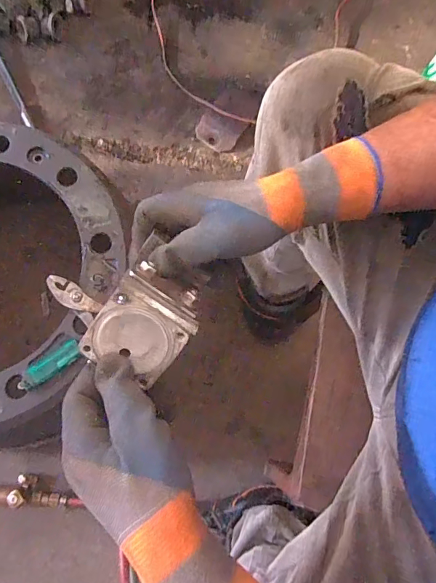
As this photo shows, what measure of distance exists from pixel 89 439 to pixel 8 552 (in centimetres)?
56.2

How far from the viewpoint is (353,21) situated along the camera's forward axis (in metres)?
0.965

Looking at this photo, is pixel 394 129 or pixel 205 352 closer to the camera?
pixel 394 129

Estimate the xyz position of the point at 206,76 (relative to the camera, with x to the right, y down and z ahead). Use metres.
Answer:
(-0.031, -0.458, 0.911)

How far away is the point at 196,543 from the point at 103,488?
6.2 cm

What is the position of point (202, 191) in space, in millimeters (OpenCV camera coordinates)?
(-14, -78, 331)

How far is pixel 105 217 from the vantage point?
52.3cm

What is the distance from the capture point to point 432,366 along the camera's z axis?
319mm

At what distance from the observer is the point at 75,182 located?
53.0cm

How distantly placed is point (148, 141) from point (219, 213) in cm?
60.1

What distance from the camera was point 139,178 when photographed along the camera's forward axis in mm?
818

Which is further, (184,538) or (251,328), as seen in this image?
(251,328)

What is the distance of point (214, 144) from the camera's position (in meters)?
0.859

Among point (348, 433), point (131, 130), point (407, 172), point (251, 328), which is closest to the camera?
point (407, 172)

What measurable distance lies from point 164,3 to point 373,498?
40.06 inches

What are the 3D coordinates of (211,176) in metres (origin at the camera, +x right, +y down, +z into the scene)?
(-0.019, -0.232, 0.860)

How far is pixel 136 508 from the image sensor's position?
244mm

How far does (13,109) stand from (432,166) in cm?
79.6

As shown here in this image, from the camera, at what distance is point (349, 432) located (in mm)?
550

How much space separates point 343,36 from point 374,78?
70.8 centimetres

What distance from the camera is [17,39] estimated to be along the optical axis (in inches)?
33.09

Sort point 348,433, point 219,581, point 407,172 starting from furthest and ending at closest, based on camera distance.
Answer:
point 348,433, point 407,172, point 219,581

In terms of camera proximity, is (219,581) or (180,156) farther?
(180,156)
